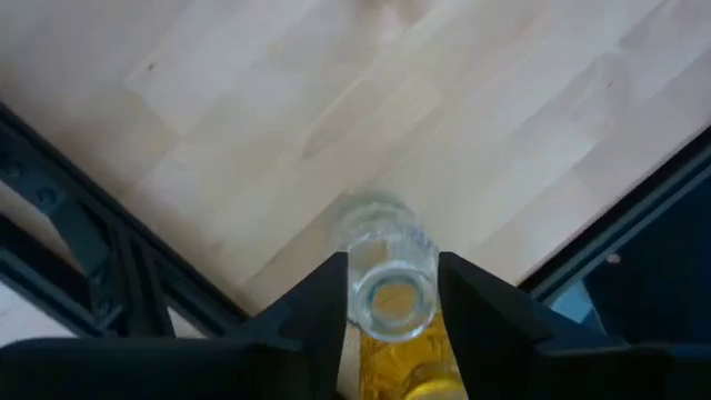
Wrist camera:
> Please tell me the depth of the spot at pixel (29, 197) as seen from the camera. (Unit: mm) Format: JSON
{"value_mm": 196}
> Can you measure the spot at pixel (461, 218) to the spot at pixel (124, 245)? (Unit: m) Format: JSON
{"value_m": 0.212}
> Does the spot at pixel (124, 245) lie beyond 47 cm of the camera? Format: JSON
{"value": false}
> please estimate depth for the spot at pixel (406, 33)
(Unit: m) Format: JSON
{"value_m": 0.216}
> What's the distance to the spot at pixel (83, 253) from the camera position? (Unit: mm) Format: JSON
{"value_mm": 194}
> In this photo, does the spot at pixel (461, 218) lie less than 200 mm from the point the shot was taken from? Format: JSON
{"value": false}
